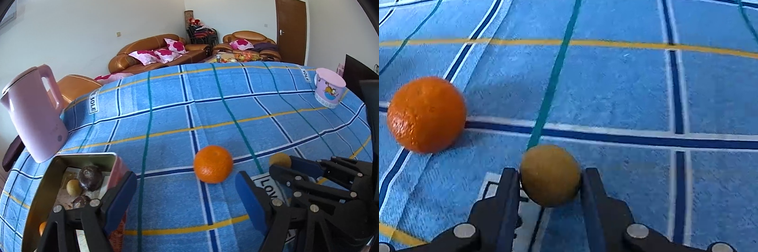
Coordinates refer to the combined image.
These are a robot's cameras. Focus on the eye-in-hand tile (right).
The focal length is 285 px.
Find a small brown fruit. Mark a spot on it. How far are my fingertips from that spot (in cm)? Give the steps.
Where the fingertips would meet: pixel (550, 181), depth ≈ 12.9 cm
Small brown fruit: pixel (550, 174), depth ≈ 11.1 cm
Ahead = object depth − fingertip depth = 11.1 − 12.9 = -1.8 cm
Right of the fingertips ≈ 0.0 cm
Down from the fingertips ≈ -0.8 cm
Straight-line distance = √(ahead² + right² + down²) = √((-1.8)² + 0.0² + (-0.8)²) = 2.0 cm
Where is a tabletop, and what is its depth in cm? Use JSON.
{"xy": [637, 89], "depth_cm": 16.6}
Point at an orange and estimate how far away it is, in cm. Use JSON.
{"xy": [427, 114], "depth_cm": 13.8}
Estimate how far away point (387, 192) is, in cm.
14.0
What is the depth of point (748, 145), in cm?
12.7
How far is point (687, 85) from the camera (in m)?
0.162
